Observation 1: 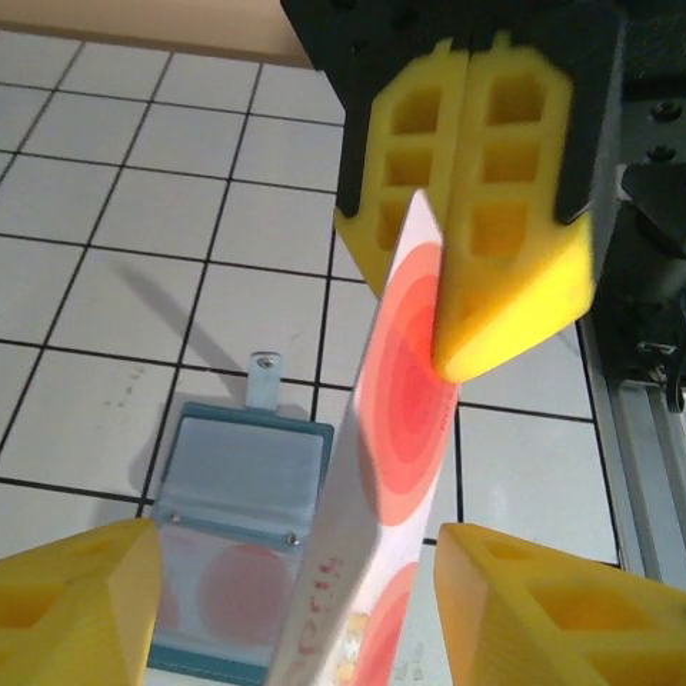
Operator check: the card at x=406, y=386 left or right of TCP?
Right.
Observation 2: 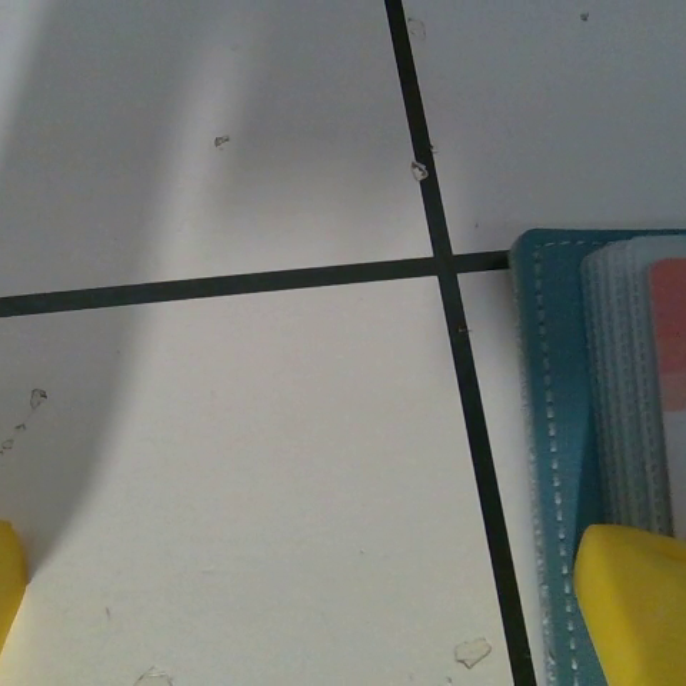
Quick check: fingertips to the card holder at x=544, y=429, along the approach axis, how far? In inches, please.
About 0.6 in.
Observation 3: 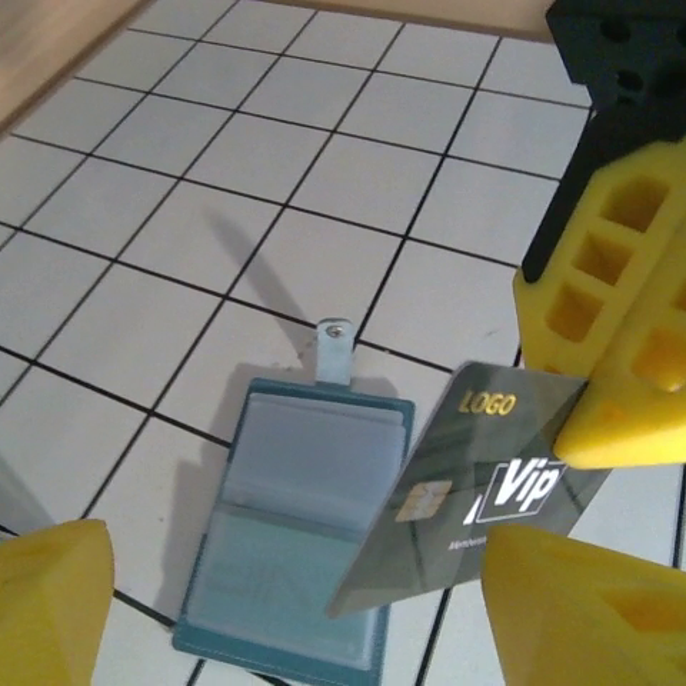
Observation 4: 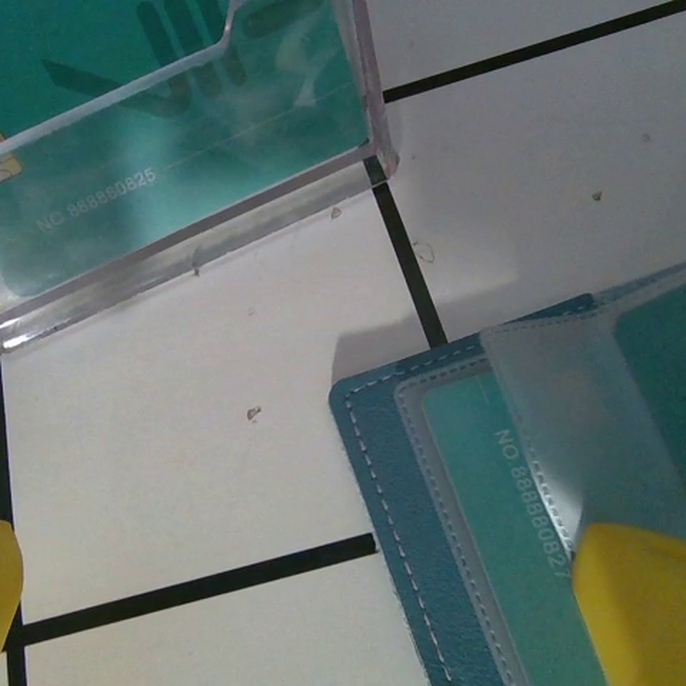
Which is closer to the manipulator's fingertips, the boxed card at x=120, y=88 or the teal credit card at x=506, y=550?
The teal credit card.
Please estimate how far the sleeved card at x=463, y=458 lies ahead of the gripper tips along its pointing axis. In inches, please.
About 0.7 in.
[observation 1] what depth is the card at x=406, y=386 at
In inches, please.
About 4.0 in.
